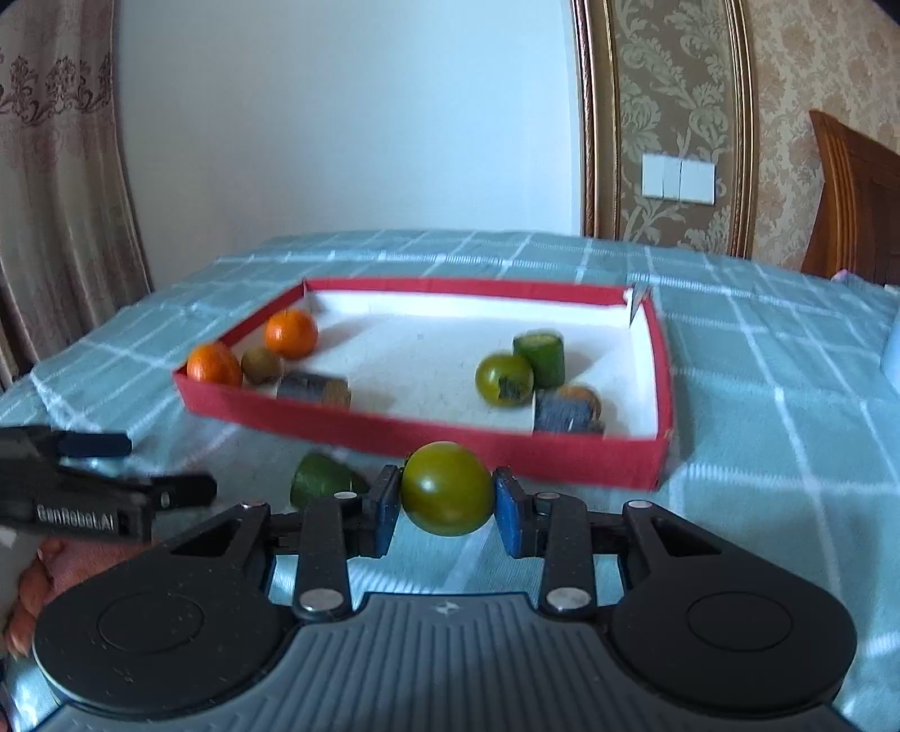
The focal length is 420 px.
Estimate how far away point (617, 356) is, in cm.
28.9
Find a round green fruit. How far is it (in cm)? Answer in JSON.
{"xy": [445, 486], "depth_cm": 11.5}
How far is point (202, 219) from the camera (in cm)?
94.9
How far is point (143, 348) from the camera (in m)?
0.382
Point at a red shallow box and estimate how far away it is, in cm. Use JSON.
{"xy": [408, 344], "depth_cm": 32.7}
